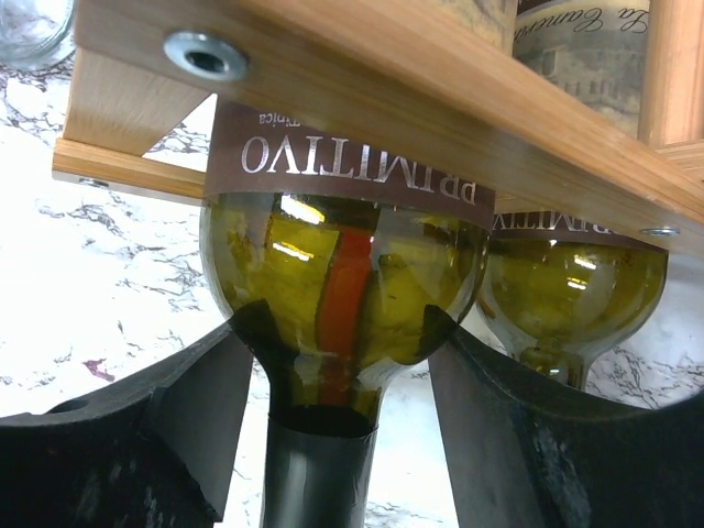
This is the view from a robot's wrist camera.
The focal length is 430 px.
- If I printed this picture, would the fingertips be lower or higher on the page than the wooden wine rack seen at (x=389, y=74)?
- Lower.
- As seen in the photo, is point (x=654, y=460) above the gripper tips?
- No.
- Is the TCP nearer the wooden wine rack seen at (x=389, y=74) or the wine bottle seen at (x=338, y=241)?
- The wine bottle.
